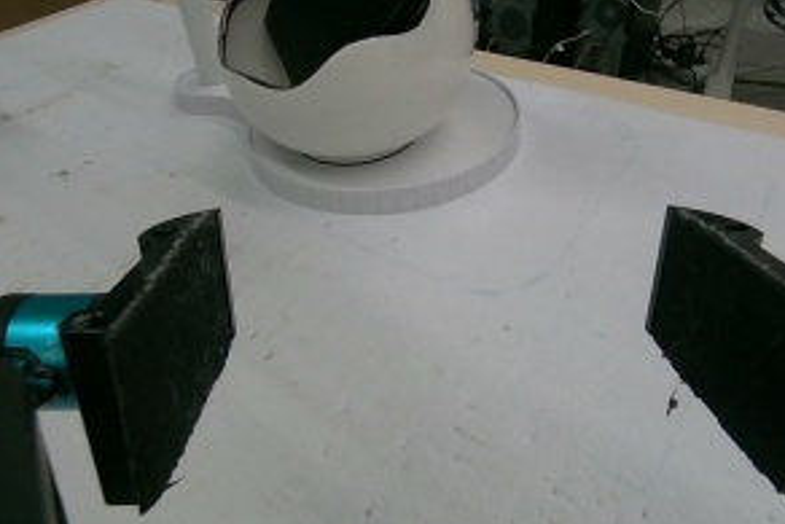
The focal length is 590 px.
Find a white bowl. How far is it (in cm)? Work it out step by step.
Position in the image: (372, 100)
Edges: (223, 76), (470, 61)
Span in pixels = sqrt((470 - 223)^2 + (76 - 61)^2) = 247 px
True span ≈ 12.3 cm
Distance = focal length * true span / span in pixels = 590 * 12.3 / 247 = 29.4 cm
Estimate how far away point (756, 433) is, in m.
0.086
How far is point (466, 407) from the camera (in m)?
0.214
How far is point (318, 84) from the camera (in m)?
0.261
